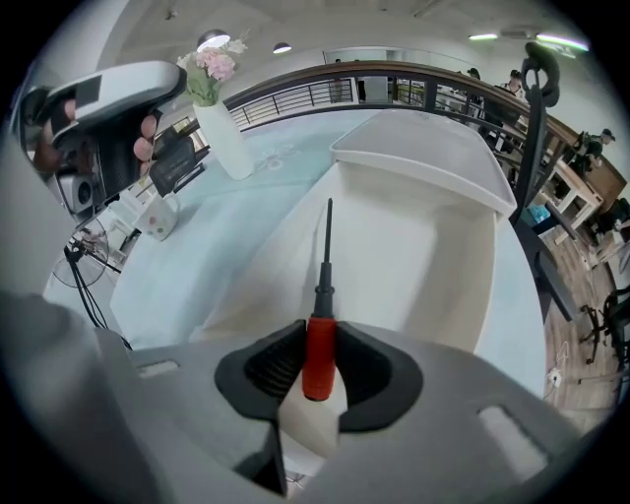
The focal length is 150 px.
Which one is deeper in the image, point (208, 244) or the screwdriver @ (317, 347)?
point (208, 244)
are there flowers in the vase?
yes, there are
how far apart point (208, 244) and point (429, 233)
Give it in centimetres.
32.3cm
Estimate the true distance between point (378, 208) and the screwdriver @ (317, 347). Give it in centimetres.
16.0cm
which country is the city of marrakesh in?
morocco
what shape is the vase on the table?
tall and roughly cylindrical
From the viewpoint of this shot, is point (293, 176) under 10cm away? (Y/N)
N
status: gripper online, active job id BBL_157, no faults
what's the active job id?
BBL_157
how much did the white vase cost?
can't tell from the photo
